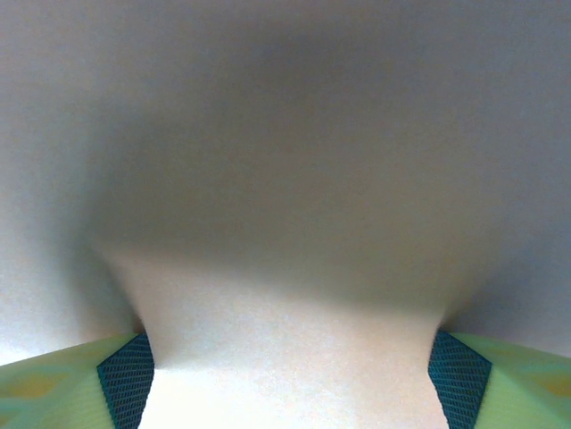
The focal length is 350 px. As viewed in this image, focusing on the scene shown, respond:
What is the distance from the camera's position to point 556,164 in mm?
62

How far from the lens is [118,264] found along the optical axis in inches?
2.87

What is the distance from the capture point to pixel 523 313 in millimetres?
78

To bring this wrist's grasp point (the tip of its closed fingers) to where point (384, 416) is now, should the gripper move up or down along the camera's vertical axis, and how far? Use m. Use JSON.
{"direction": "down", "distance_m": 0.019}

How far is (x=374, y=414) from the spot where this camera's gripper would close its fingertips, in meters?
0.029

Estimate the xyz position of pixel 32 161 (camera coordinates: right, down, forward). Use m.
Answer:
(-0.046, -0.010, 0.063)

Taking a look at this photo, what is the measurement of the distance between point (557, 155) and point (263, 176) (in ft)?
0.172

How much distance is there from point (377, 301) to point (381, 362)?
0.76 inches

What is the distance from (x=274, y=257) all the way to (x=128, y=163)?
0.033 metres

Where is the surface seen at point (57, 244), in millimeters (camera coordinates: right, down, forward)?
(-47, 5, 71)

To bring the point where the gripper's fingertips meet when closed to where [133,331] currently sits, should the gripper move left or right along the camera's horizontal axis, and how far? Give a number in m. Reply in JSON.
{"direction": "left", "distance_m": 0.037}

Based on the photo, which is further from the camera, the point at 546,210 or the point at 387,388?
the point at 387,388

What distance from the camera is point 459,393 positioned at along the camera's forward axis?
0.078 m

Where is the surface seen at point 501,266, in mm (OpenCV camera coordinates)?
(45, 10, 72)

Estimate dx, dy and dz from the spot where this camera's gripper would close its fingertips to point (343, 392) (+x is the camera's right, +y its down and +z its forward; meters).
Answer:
(0.013, 0.011, -0.003)

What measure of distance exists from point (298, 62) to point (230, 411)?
0.088m

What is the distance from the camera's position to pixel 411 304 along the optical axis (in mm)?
77

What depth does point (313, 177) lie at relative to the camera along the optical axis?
6.4cm

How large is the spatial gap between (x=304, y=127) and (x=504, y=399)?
0.199ft

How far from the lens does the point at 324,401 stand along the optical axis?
9.2 centimetres

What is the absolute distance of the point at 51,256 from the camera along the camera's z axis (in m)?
0.072

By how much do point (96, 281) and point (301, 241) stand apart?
4.5cm

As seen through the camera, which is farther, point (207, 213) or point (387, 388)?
point (387, 388)

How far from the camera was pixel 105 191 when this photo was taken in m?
0.065
